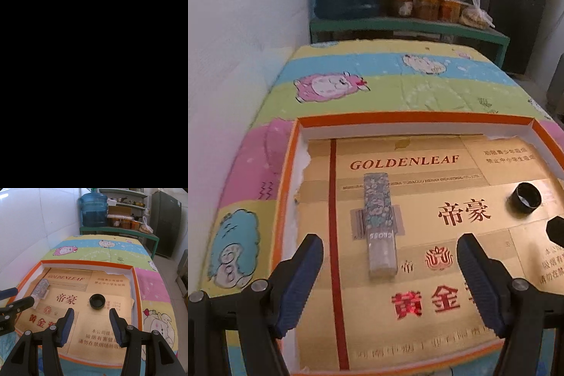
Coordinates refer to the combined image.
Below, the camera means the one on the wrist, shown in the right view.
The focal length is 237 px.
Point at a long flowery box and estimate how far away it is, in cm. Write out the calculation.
Pixel: (379, 215)
Endpoints: (364, 226), (395, 224)
Span in pixels = sqrt((395 - 364)**2 + (226 - 224)**2) = 31 px
Real span ~ 2.2 cm
Distance = focal length * real span / span in pixels = 237 * 2.2 / 31 = 16.8 cm
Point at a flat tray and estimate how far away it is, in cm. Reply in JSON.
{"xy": [287, 199], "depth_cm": 17.5}
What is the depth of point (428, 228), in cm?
18.7
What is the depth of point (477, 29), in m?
0.797
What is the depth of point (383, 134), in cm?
25.9
